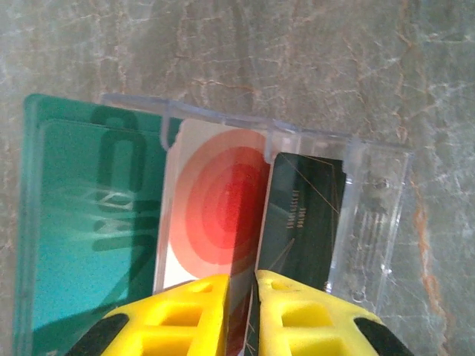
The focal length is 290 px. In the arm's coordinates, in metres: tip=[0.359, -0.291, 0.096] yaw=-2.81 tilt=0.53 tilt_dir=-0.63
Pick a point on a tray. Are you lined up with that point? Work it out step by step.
Tray: pixel (371, 222)
Spot straight below the gripper: (247, 275)
Offset right in the picture: about 0.046 m
Offset up in the picture: about 0.008 m
Picture right, in the arm's axes = (cos(yaw), sin(yaw)) = (cos(-2.81), sin(-2.81)) = (-0.946, -0.326)
Picture up, in the arm's axes = (-sin(yaw), cos(yaw)) = (0.326, -0.946)
Move = offset right * picture right + offset up * picture up = 0.046 * (-0.946, -0.326) + 0.008 * (0.326, -0.946) = (-0.041, -0.023) m
New position = tip + move = (0.359, -0.291) + (-0.041, -0.023) = (0.318, -0.314) m
Distance to move = sqrt((-0.041)^2 + (-0.023)^2) = 0.047 m
Lined up (within 0.02 m)? 0.047 >= 0.02, so no
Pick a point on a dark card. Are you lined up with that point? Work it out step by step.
Dark card: pixel (300, 215)
Spot straight below the gripper: (247, 275)
Offset right in the picture: about 0.016 m
Offset up in the picture: about 0.020 m
Picture right, in the arm's axes = (cos(yaw), sin(yaw)) = (cos(-2.81), sin(-2.81)) = (-0.946, -0.326)
Picture up, in the arm's axes = (-sin(yaw), cos(yaw)) = (0.326, -0.946)
Move = offset right * picture right + offset up * picture up = 0.016 * (-0.946, -0.326) + 0.020 * (0.326, -0.946) = (-0.009, -0.024) m
New position = tip + move = (0.359, -0.291) + (-0.009, -0.024) = (0.350, -0.315) m
Distance to move = sqrt((-0.009)^2 + (-0.024)^2) = 0.026 m
Lined up (within 0.02 m)? 0.026 >= 0.02, so no
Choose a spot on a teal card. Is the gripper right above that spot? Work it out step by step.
Teal card: pixel (82, 222)
Spot straight below the gripper: (247, 275)
Offset right in the picture: about -0.036 m
Offset up in the picture: about 0.024 m
Picture right, in the arm's axes = (cos(yaw), sin(yaw)) = (cos(-2.81), sin(-2.81)) = (-0.946, -0.326)
Picture up, in the arm's axes = (-sin(yaw), cos(yaw)) = (0.326, -0.946)
Move = offset right * picture right + offset up * picture up = -0.036 * (-0.946, -0.326) + 0.024 * (0.326, -0.946) = (0.042, -0.011) m
New position = tip + move = (0.359, -0.291) + (0.042, -0.011) = (0.401, -0.302) m
Distance to move = sqrt(0.042^2 + (-0.011)^2) = 0.043 m
Lined up (within 0.02 m)? 0.043 >= 0.02, so no
